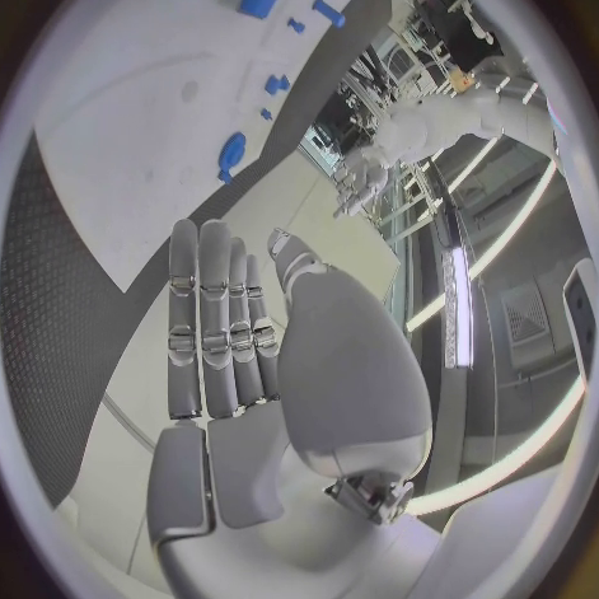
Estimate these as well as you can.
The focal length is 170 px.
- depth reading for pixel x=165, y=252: 0.259 m
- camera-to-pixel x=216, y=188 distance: 0.300 m
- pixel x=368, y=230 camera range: 1.194 m
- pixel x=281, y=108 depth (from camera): 0.289 m
